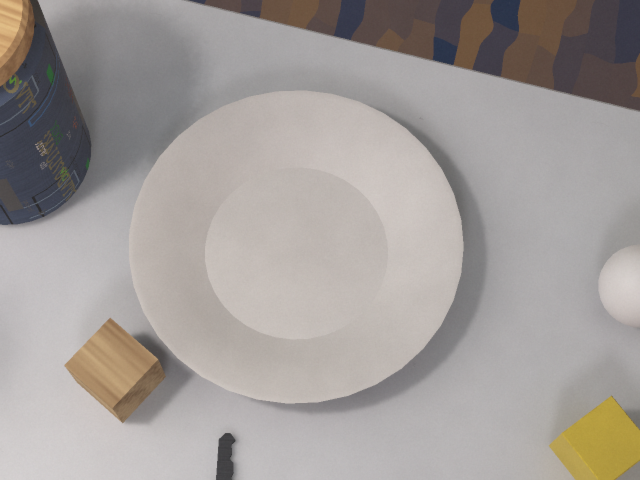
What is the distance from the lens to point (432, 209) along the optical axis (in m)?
0.577

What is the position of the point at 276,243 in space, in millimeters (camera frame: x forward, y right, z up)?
(583, -22, -2)

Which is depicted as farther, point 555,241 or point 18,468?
point 555,241

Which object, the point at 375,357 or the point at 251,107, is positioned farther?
the point at 251,107

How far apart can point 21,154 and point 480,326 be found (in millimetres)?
232

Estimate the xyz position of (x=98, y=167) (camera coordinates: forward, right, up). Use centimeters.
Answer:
(60.1, -11.4, 3.7)

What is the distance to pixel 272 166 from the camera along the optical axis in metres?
0.597

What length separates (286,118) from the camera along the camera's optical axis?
23.43 inches

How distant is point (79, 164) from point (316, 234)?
0.122m

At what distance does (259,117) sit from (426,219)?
3.91 inches

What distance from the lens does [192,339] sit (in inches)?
21.75

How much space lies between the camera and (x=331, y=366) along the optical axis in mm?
552

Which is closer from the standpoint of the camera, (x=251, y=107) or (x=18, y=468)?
(x=18, y=468)

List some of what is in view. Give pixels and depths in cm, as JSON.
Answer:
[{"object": "block", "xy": [116, 370], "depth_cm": 53.0}]

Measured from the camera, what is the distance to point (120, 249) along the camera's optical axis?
58.5 centimetres

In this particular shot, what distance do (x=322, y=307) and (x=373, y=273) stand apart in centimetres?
3.1

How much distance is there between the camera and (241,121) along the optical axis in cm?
59.2

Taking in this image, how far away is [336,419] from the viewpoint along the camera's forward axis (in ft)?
1.824
